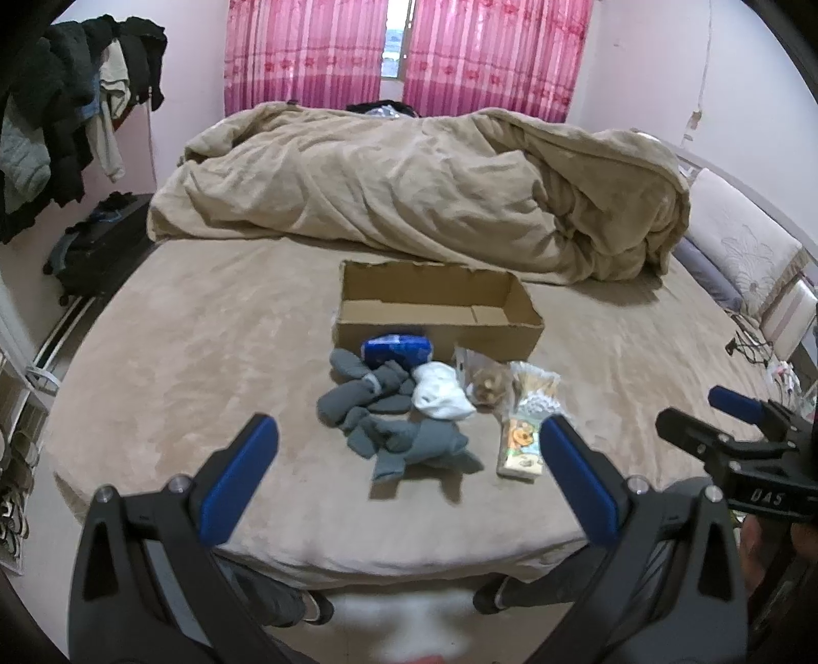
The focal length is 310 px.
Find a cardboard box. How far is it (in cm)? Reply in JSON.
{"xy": [458, 305], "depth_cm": 47.0}
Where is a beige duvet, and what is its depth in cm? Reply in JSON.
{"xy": [217, 333], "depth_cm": 36.7}
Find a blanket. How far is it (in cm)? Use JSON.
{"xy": [555, 204], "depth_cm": 53.8}
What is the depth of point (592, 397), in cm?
37.7
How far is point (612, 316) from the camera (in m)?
0.536
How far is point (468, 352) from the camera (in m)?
0.342
